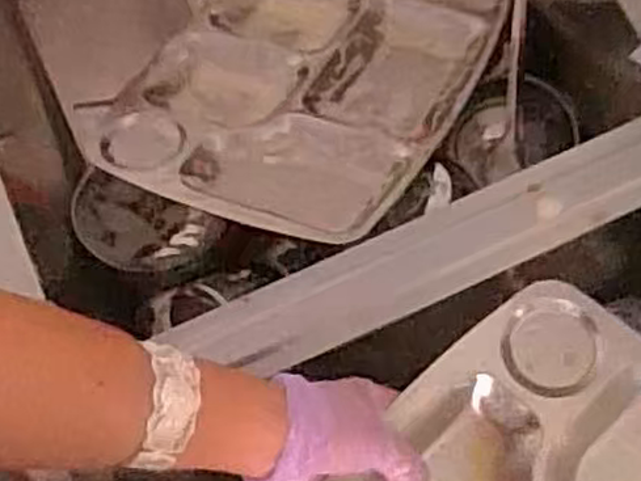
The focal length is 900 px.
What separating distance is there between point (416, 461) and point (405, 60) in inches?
15.50

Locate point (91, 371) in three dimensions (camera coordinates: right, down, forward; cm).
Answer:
(-10.0, 5.8, 40.3)

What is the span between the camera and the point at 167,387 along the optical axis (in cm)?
43.3

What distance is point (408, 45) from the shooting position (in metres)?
0.79

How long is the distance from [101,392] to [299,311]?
16.0 centimetres

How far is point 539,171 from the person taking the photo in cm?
54.2

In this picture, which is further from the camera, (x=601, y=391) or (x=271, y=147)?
(x=271, y=147)

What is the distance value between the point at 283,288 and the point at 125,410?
0.507 ft

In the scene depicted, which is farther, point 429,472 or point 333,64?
point 333,64

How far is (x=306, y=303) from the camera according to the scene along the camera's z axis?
539 millimetres

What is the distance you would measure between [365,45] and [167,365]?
412 millimetres

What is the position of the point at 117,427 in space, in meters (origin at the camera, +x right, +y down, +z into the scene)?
(-0.091, 0.085, 0.408)

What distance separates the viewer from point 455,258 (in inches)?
21.01

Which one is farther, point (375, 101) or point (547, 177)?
point (375, 101)

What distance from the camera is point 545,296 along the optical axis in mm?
537

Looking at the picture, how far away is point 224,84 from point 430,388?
353 millimetres

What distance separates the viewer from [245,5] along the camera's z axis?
0.84 meters

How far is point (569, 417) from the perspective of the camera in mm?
519

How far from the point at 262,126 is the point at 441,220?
0.21m

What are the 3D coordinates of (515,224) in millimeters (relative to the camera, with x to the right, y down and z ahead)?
(117, -9, 530)

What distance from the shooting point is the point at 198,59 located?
2.545 feet
